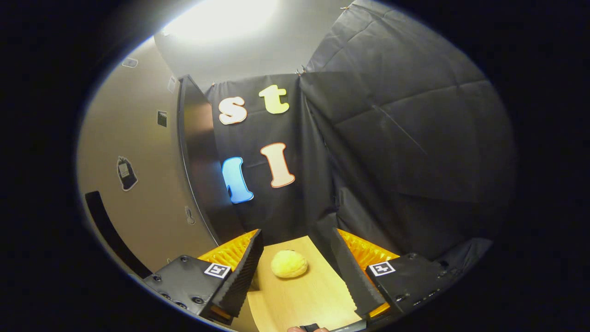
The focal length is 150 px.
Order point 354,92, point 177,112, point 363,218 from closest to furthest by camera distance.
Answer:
point 177,112
point 354,92
point 363,218

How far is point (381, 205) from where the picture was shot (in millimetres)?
601

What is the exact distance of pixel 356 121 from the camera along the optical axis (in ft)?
1.93

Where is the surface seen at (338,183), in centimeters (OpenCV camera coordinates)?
(29.8, 11.1, 98.9)

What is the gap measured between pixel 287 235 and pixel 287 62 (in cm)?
170.5

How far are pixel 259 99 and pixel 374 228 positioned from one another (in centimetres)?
124.0

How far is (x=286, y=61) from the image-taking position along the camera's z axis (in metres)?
1.05

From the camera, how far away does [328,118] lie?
2.677 feet

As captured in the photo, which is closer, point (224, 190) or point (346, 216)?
point (224, 190)

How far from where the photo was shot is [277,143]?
0.98m

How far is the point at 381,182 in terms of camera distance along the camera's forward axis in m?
0.56

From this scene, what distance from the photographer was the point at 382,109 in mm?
427

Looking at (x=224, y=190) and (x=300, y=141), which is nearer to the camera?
(x=224, y=190)

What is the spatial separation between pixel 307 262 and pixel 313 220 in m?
0.50

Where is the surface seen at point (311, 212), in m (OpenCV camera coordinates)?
(0.117, 0.352, 1.025)

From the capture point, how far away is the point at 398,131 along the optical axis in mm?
393

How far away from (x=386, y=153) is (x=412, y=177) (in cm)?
14.9

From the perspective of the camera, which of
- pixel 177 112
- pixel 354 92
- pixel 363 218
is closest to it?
pixel 177 112

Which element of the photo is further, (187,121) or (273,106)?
(273,106)

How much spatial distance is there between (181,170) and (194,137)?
13.0 cm

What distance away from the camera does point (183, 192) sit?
0.26m

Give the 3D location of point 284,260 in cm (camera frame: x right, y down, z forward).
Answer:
(-4.5, 42.2, 49.5)

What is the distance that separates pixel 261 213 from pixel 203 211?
2.063 ft
